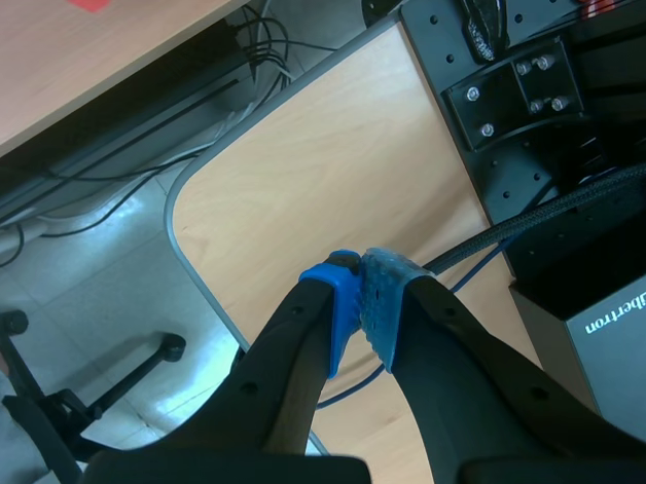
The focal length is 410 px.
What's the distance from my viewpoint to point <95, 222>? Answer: 1.052 m
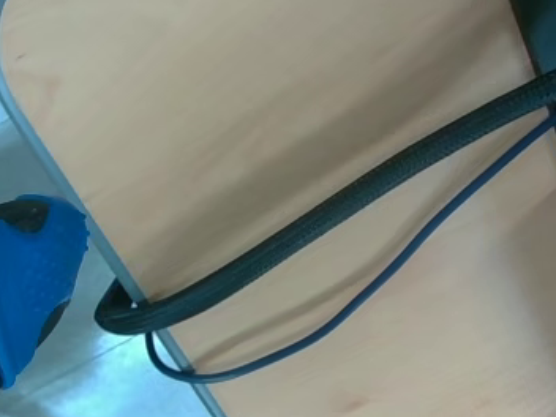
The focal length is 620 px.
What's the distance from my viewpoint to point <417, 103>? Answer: 0.319 m
